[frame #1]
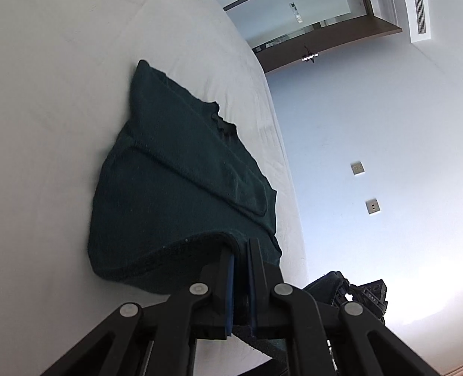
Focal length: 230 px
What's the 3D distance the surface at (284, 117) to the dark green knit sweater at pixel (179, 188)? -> 189 cm
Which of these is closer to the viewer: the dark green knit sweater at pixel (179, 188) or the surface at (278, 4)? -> the dark green knit sweater at pixel (179, 188)
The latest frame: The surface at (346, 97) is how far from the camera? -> 174 cm
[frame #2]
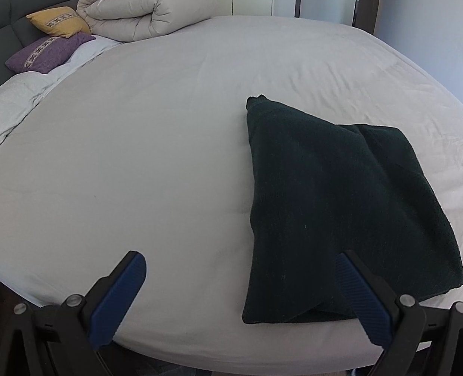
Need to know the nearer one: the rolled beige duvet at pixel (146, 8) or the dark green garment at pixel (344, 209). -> the dark green garment
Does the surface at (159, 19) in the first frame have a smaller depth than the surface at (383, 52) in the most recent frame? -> yes
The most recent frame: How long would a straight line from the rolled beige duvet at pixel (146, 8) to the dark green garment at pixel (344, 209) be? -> 120 cm
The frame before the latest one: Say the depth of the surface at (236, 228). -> 41 cm
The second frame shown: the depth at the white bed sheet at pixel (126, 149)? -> 33 cm
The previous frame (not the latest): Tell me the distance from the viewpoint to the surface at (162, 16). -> 43 cm
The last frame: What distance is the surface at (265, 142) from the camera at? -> 28 cm
